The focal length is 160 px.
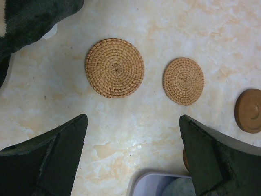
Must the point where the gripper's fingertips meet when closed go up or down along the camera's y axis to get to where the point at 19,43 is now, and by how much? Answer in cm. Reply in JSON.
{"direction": "up", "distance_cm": 7.8}

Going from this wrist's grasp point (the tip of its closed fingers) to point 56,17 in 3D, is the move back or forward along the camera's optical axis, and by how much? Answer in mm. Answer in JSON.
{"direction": "forward", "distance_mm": 25}

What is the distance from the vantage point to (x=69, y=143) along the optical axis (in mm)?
110

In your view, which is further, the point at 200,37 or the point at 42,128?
the point at 200,37

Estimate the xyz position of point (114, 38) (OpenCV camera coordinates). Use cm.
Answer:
(-3.2, -10.5, 28.2)

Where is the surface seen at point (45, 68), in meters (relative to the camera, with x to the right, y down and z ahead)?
(-0.140, -0.047, 0.253)

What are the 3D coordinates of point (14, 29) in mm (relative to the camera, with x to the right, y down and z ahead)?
(-107, -62, 142)

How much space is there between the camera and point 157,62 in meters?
0.313

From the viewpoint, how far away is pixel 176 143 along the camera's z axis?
33.1 cm

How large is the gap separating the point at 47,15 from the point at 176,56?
242 mm

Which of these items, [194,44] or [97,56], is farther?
[194,44]

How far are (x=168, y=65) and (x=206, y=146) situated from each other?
0.243 m

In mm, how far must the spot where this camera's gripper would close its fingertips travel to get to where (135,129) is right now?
160

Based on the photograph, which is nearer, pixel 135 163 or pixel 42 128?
pixel 42 128

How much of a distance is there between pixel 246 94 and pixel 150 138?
0.851 ft

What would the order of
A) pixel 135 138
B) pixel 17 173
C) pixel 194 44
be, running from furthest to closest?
1. pixel 194 44
2. pixel 135 138
3. pixel 17 173

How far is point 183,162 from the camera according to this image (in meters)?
0.338

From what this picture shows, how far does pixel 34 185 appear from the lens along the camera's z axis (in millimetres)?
73

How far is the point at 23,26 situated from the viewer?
0.488 feet

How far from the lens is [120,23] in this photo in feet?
0.949

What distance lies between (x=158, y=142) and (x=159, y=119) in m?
0.045

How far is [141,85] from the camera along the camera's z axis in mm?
305

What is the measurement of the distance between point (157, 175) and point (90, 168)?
13.0 cm

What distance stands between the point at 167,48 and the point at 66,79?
0.652ft

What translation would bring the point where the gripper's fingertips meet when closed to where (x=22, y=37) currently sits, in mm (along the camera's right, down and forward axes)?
(-116, -83, 15)

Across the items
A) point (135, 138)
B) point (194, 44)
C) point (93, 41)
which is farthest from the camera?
point (194, 44)

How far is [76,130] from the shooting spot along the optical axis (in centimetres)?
12.4
